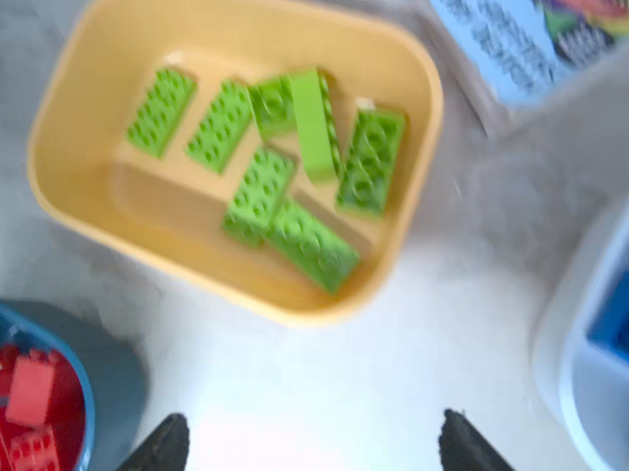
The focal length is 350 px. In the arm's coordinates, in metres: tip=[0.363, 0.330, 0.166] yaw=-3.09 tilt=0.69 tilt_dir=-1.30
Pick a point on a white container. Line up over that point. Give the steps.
White container: pixel (611, 410)
Where the gripper would land: (355, 368)
Gap right in the picture ≈ 0.150 m
Gap up in the picture ≈ -0.018 m
Picture right, in the arm's axes = (cos(yaw), sin(yaw)) = (cos(-3.09), sin(-3.09)) = (-0.999, -0.052)
Picture up, in the arm's axes = (-sin(yaw), cos(yaw)) = (0.052, -0.999)
Move = gap right × picture right + gap up × picture up = 0.150 × (-0.999, -0.052) + (-0.018) × (0.052, -0.999) = (-0.151, 0.010) m
Target = tip + move = (0.363, 0.330) + (-0.151, 0.010) = (0.212, 0.340) m
Distance to move = √((-0.151)² + 0.010²) = 0.151 m
Lined up before the move (within 0.02 m)? 0.151 ≥ 0.02, so no
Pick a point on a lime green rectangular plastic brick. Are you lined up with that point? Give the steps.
Lime green rectangular plastic brick: pixel (301, 238)
Where the gripper would land: (355, 368)
Gap right in the picture ≈ -0.035 m
Gap up in the picture ≈ 0.082 m
Picture right, in the arm's axes = (cos(yaw), sin(yaw)) = (cos(-3.09), sin(-3.09)) = (-0.999, -0.052)
Picture up, in the arm's axes = (-sin(yaw), cos(yaw)) = (0.052, -0.999)
Move = gap right × picture right + gap up × picture up = -0.035 × (-0.999, -0.052) + 0.082 × (0.052, -0.999) = (0.039, -0.080) m
Target = tip + move = (0.363, 0.330) + (0.039, -0.080) = (0.402, 0.250) m
Distance to move = √(0.039² + (-0.080)²) = 0.089 m
Lined up (within 0.02 m)? 0.089 ≥ 0.02, so no
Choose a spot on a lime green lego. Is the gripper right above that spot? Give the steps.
Lime green lego: pixel (158, 118)
Where the gripper would land: (355, 368)
Gap right in the picture ≈ -0.149 m
Gap up in the picture ≈ 0.174 m
Picture right, in the arm's axes = (cos(yaw), sin(yaw)) = (cos(-3.09), sin(-3.09)) = (-0.999, -0.052)
Picture up, in the arm's axes = (-sin(yaw), cos(yaw)) = (0.052, -0.999)
Move = gap right × picture right + gap up × picture up = -0.149 × (-0.999, -0.052) + 0.174 × (0.052, -0.999) = (0.158, -0.166) m
Target = tip + move = (0.363, 0.330) + (0.158, -0.166) = (0.521, 0.164) m
Distance to move = √(0.158² + (-0.166)²) = 0.229 m
Lined up (within 0.02 m)? 0.229 ≥ 0.02, so no
